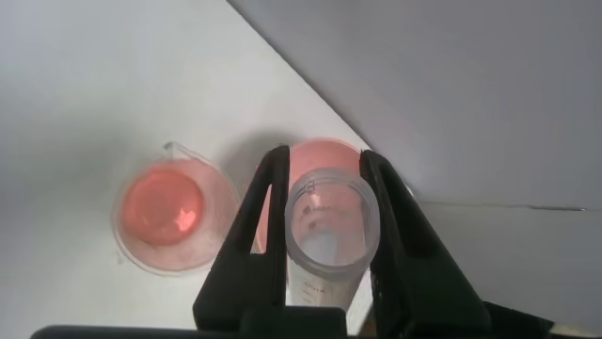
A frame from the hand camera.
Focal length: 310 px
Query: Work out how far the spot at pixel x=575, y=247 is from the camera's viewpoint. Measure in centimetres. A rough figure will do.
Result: 34 cm.
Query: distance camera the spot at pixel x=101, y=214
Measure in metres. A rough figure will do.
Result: 0.27 m.
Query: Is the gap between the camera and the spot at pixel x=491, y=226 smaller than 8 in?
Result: No.
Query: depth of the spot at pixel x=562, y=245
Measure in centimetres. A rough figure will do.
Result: 35 cm.
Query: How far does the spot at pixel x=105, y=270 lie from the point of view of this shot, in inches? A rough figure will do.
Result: 10 in.
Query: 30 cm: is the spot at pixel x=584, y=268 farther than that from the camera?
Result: Yes.
